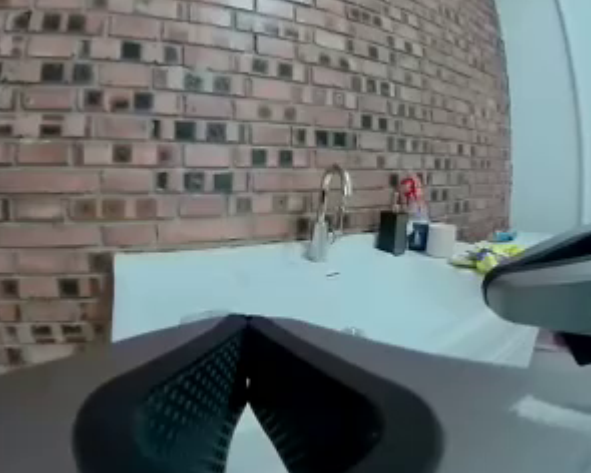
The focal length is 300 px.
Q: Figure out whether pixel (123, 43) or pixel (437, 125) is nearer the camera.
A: pixel (123, 43)
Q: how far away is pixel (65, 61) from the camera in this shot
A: about 18 in
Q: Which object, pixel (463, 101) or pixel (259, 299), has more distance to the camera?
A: pixel (463, 101)
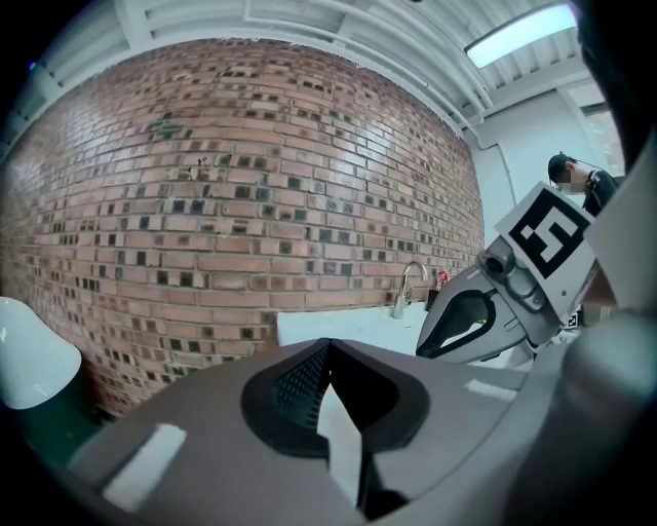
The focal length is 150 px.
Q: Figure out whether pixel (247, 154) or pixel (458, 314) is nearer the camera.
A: pixel (458, 314)
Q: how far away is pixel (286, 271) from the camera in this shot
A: about 21 in
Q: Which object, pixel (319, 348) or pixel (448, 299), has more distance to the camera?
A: pixel (448, 299)
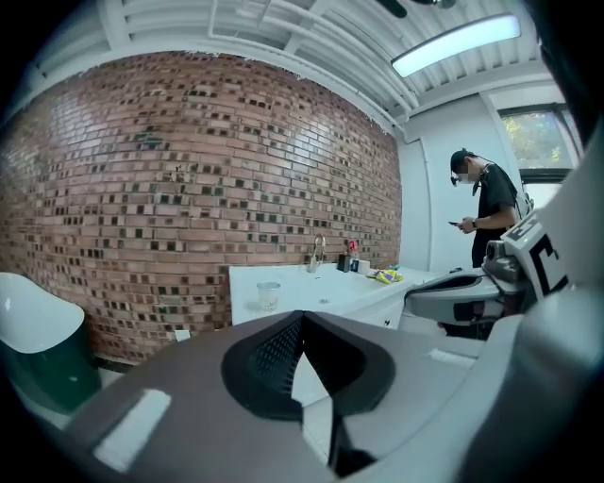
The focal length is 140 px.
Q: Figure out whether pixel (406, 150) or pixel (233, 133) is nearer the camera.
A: pixel (233, 133)
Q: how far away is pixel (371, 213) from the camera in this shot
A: about 51 in
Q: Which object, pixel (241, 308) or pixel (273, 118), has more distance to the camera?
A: pixel (273, 118)
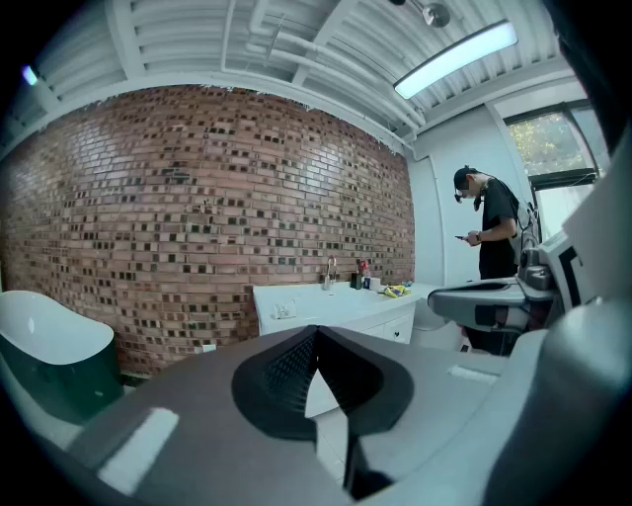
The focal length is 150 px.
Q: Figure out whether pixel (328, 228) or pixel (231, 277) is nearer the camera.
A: pixel (231, 277)
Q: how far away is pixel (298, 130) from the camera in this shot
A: about 42 in
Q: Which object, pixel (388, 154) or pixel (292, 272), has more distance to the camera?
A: pixel (388, 154)
